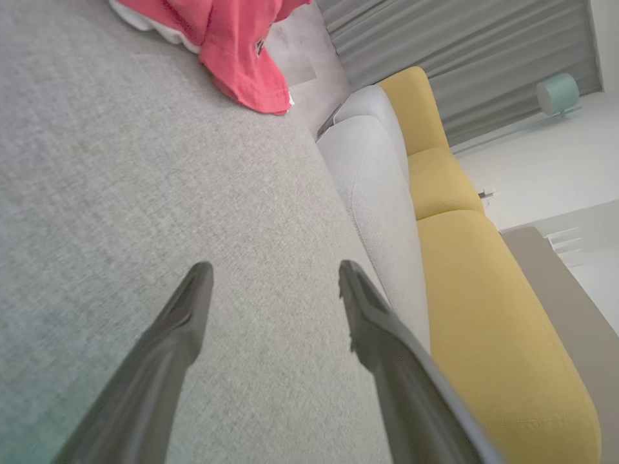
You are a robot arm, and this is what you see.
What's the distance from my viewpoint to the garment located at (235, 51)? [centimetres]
18.3
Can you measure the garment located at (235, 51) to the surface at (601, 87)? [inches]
164.2
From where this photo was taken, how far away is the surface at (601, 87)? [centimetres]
309.9
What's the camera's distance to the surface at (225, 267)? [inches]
6.2
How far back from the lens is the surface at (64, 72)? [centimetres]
11.2
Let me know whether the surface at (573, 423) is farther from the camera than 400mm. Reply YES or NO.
YES.
